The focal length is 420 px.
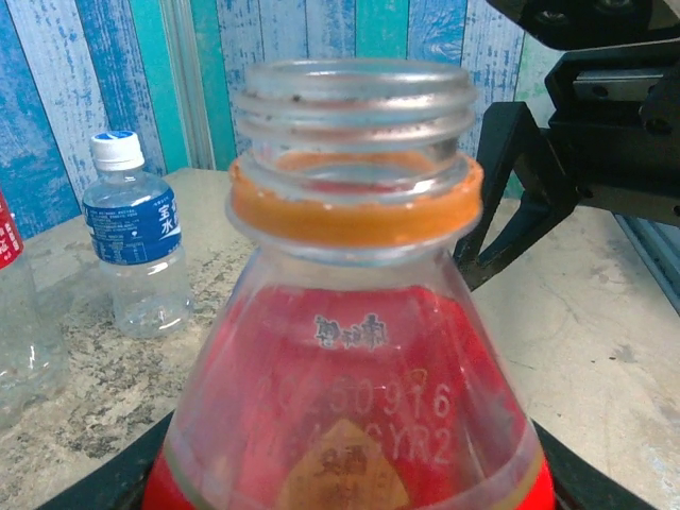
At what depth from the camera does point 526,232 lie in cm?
18.9

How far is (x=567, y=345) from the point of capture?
329 millimetres

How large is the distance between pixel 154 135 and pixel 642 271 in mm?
732

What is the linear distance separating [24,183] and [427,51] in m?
0.577

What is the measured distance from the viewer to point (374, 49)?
2.091 ft

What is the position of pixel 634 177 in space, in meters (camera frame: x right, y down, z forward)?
(0.121, -0.032, 0.170)

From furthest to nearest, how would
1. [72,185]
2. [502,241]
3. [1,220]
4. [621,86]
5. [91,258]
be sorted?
1. [72,185]
2. [91,258]
3. [1,220]
4. [502,241]
5. [621,86]

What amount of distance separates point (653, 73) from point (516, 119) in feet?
0.148

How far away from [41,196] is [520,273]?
59.7cm

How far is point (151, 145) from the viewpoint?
707mm

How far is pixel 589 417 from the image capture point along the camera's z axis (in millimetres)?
267

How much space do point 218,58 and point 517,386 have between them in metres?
0.709

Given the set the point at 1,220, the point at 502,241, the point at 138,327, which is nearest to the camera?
the point at 502,241

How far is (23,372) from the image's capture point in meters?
0.305

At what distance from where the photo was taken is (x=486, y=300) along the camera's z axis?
1.263 feet

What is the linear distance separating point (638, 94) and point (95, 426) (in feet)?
1.098

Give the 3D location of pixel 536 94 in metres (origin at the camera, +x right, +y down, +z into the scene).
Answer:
(0.280, -0.233, 0.594)

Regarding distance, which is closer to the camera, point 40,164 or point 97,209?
point 97,209

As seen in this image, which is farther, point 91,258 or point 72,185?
point 72,185

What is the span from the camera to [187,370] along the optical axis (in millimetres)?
308

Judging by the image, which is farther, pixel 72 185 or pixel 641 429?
pixel 72 185

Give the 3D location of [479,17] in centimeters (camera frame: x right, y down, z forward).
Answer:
(19.2, -33.2, 57.4)

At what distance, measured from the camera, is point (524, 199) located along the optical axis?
0.668 ft
